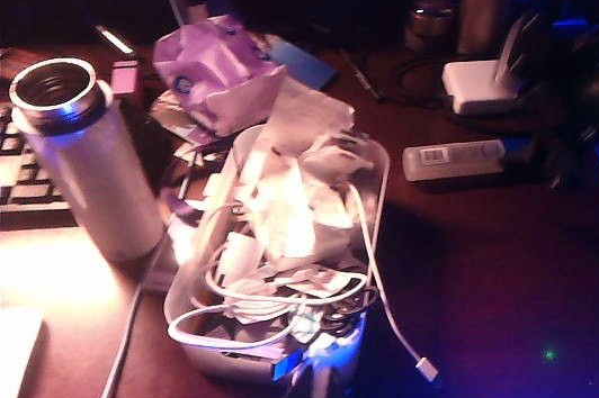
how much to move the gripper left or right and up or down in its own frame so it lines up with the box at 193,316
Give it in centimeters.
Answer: To center the box at 193,316 on the tool axis, the gripper moves 13.0 centimeters to the left and 21.3 centimeters down.
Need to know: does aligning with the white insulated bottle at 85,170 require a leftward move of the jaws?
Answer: Yep
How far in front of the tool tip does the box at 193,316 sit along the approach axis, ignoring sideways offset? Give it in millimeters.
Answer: Still 227 millimeters.
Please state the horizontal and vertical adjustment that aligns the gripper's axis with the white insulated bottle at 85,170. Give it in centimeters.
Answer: Move the gripper 21.4 centimeters to the left and 11.4 centimeters down.
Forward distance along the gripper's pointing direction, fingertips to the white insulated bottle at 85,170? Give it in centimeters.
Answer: About 28.1 centimeters along the axis.
